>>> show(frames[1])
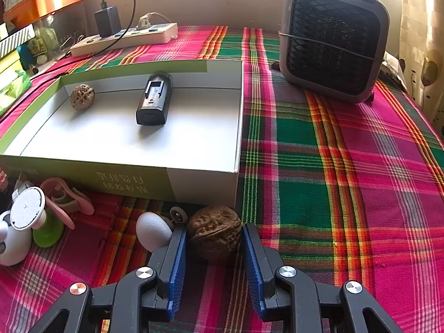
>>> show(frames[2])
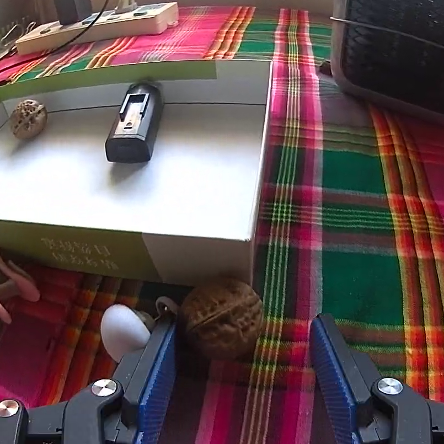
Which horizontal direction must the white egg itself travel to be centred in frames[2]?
Right

